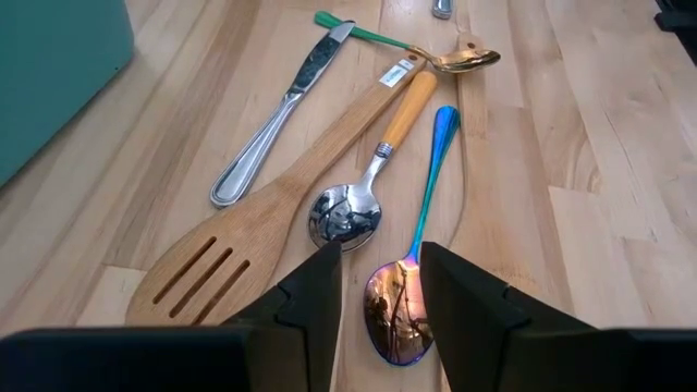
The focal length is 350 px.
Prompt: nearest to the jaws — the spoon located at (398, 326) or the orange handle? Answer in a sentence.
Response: When the spoon located at (398, 326) and the orange handle are compared by distance to the fingertips, the closer is the spoon.

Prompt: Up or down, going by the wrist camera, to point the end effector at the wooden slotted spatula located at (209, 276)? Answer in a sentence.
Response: In my own camera frame, to point at the wooden slotted spatula located at (209, 276) I have to go down.

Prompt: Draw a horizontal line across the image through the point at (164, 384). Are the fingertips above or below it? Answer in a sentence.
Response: In the image, the fingertips are above the point at (164, 384).

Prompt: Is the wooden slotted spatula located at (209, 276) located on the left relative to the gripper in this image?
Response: yes

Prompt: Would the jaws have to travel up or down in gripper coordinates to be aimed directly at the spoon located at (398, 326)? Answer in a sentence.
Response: For pointing at the spoon located at (398, 326), the required vertical shift in gripper coordinates is down.

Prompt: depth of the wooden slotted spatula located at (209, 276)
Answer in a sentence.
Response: The distance between the camera and the wooden slotted spatula located at (209, 276) comes out to 7.4 inches.

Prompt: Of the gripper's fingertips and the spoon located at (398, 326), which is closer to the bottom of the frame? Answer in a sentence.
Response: The spoon located at (398, 326) is closer to the bottom edge than the gripper's fingertips.

